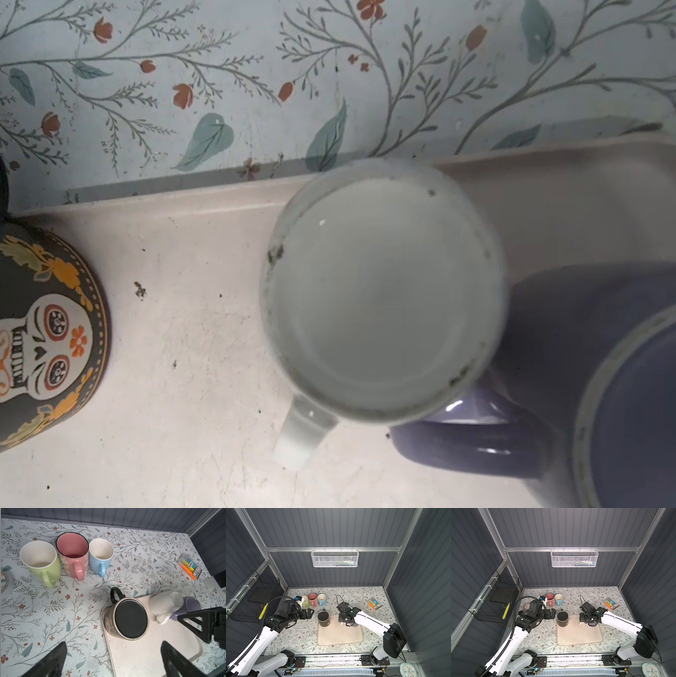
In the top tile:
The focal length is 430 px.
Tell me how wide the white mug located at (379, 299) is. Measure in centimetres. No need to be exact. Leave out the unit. 5
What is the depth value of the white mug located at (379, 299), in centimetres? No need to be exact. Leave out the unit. 10
